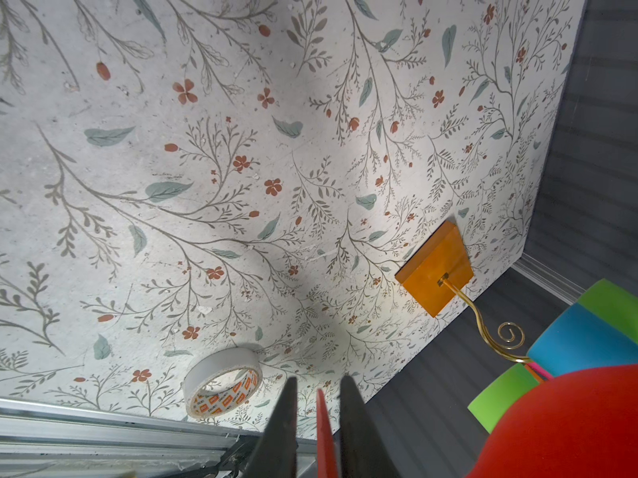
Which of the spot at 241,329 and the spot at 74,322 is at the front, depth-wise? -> spot at 74,322
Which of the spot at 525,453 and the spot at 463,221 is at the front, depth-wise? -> spot at 525,453
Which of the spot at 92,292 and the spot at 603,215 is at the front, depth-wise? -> spot at 92,292
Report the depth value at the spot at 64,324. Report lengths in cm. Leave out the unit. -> 21.0
